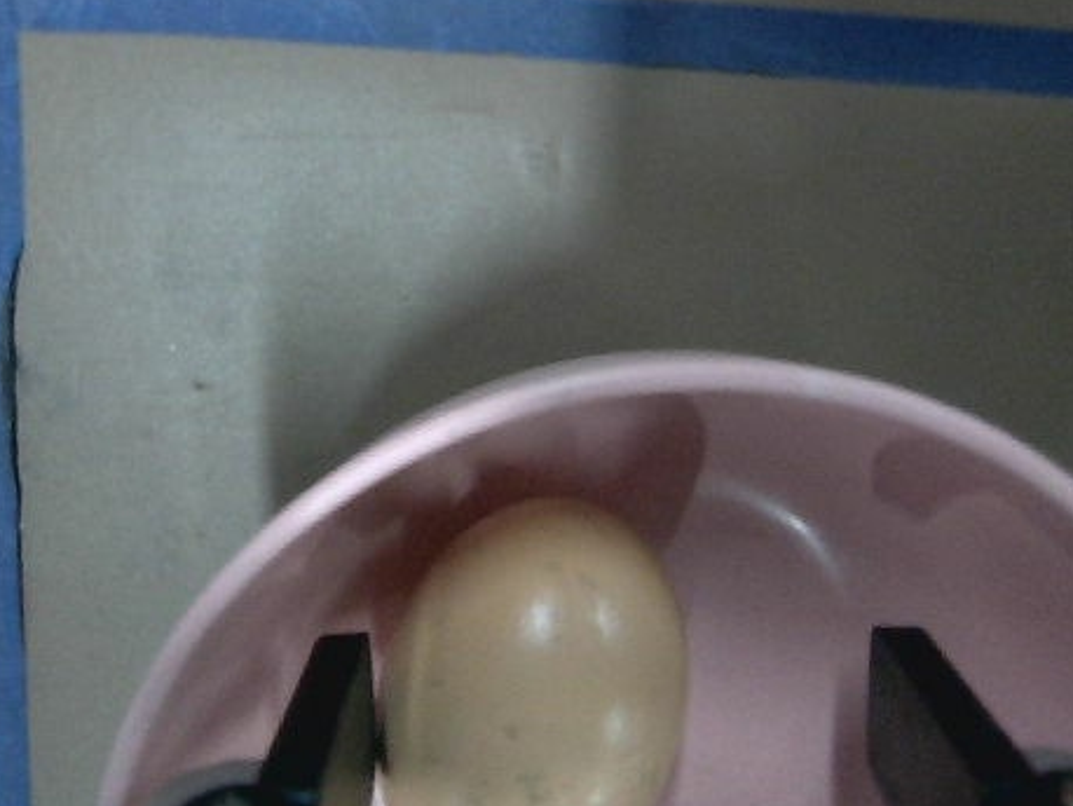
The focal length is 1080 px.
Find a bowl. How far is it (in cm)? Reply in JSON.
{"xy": [818, 507], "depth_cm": 16.3}
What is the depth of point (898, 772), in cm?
13.9
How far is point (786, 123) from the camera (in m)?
0.163
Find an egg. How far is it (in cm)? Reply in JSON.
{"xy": [537, 650], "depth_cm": 14.1}
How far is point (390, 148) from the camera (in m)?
0.161
